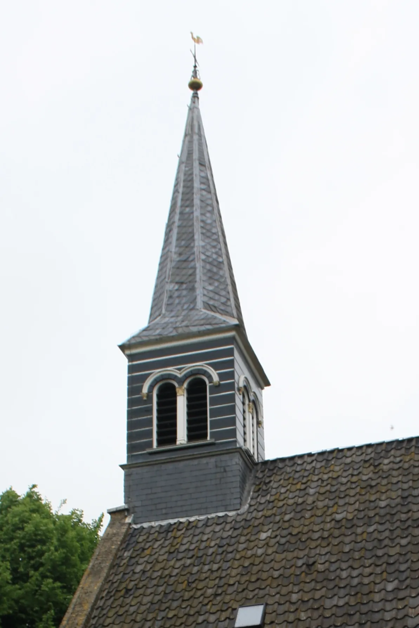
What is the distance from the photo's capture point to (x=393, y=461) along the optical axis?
21.1 metres

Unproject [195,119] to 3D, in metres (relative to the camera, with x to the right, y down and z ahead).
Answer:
(-0.40, -5.64, 30.05)

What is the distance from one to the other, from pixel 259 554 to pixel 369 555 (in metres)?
2.29

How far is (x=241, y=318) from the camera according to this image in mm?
25828

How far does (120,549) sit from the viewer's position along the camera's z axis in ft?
70.7

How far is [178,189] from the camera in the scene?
28.2 m

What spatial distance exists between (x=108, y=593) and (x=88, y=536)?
13358 millimetres

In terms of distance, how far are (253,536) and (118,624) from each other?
3.13 meters

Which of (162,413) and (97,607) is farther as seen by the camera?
(162,413)

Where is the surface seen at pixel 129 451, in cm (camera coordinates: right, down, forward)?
(-181, 310, 2339)

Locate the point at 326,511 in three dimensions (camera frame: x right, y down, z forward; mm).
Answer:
(2293, 3863, 20328)

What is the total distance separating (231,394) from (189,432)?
1281 mm

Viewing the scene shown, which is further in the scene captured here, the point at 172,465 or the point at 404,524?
the point at 172,465

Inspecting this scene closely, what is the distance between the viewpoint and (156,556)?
20922 mm

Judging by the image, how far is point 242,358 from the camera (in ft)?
81.2

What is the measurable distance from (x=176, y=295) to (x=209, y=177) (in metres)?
4.46

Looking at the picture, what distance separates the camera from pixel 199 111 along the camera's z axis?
99.4 ft

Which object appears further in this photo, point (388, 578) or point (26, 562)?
point (26, 562)

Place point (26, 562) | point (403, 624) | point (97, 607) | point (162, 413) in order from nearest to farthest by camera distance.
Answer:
point (403, 624) → point (97, 607) → point (162, 413) → point (26, 562)

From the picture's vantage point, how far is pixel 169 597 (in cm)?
1952

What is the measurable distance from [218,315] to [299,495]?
17.1 feet

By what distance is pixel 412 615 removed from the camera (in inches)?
660

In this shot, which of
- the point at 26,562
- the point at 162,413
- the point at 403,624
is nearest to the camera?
the point at 403,624
